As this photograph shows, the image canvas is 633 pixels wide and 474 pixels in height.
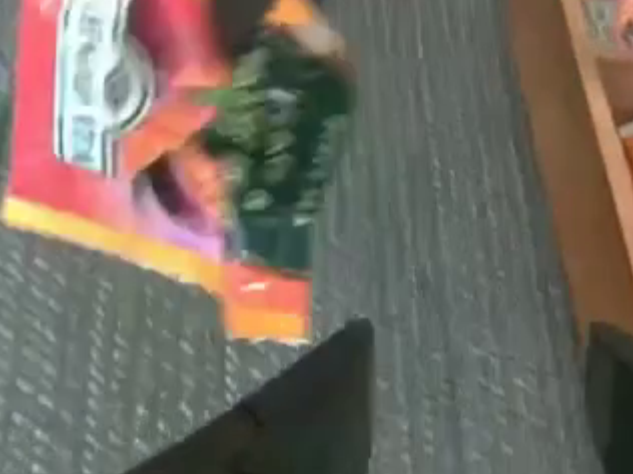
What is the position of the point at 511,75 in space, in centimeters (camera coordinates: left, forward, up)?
(-8.9, 28.9, 7.4)

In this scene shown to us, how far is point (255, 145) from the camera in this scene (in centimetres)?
10.5

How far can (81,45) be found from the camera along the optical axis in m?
0.104

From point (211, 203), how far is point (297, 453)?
5.5cm

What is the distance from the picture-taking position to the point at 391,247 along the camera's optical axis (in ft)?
0.820

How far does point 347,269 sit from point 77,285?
0.093 metres

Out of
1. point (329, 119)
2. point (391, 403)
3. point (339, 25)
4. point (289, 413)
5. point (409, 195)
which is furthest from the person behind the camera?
point (339, 25)

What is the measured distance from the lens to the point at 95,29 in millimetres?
103

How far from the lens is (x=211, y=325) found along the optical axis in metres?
0.233

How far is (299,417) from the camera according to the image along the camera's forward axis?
0.240 feet

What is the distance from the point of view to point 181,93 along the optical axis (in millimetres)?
104

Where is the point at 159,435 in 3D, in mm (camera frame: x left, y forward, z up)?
(49, 216, -63)

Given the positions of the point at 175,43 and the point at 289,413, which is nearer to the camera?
the point at 289,413

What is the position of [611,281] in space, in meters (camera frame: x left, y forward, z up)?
(-0.107, 0.222, -0.016)

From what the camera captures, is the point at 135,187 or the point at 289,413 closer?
the point at 289,413

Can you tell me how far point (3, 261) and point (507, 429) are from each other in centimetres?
18.3

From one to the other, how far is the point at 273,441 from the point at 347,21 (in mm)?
255

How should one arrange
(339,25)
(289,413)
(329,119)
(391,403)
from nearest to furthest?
(289,413), (329,119), (391,403), (339,25)

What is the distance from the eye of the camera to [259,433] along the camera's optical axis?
2.76 inches

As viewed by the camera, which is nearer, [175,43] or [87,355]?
[175,43]

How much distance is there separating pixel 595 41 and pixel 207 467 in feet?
0.831

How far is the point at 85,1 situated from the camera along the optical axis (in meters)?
0.103
